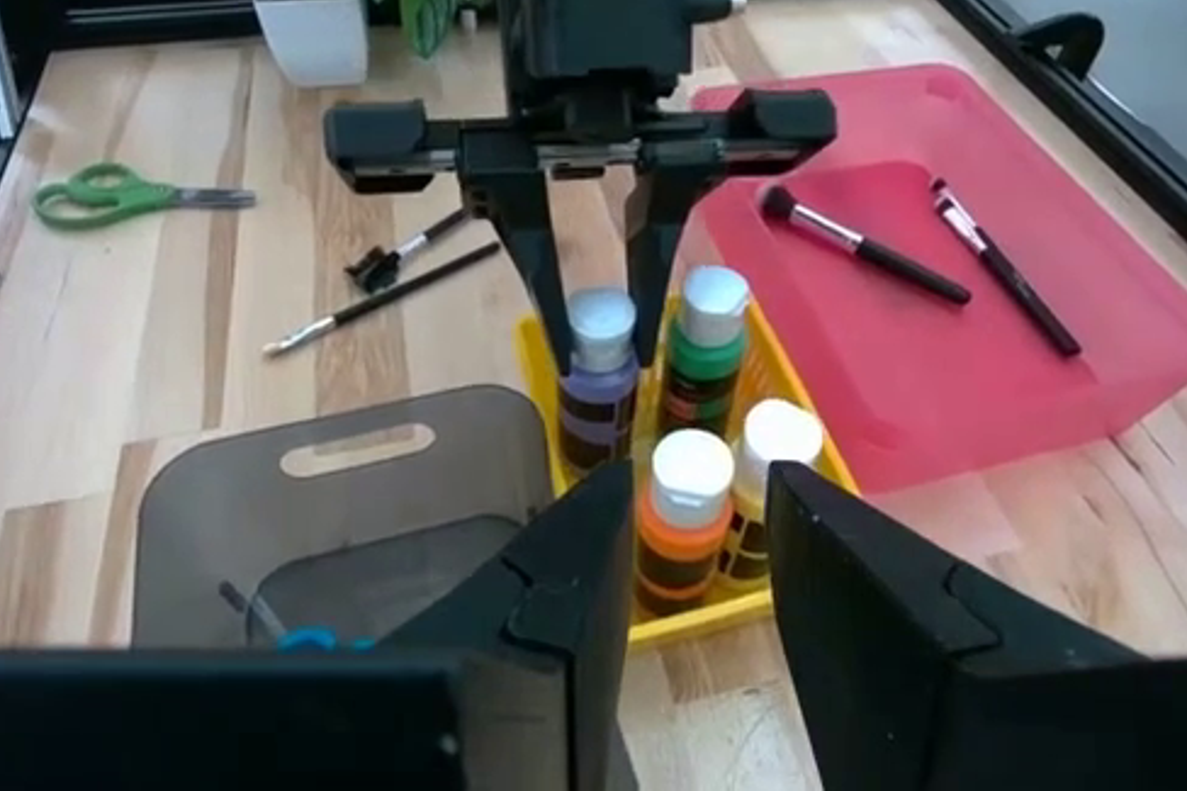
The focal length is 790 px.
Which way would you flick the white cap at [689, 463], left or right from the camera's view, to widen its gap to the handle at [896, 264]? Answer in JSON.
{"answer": "left"}
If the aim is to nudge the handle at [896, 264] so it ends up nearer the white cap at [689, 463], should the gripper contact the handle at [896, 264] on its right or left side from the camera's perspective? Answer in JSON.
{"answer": "right"}
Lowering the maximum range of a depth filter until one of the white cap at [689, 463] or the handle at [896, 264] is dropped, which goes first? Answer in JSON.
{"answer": "the handle"}
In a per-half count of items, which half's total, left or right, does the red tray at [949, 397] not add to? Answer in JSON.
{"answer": "left"}
